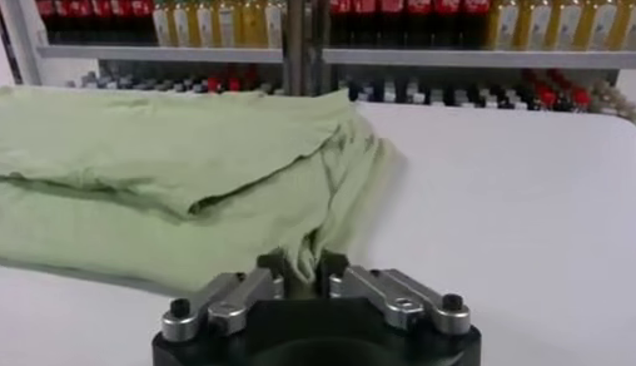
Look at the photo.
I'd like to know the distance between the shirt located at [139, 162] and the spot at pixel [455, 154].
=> 28.5 cm
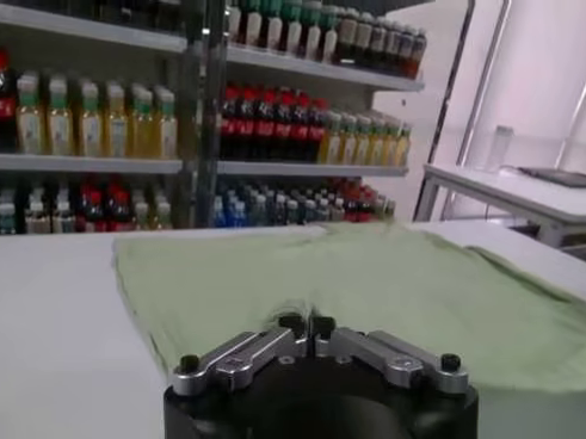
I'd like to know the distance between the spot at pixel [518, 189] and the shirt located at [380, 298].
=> 110.9 cm
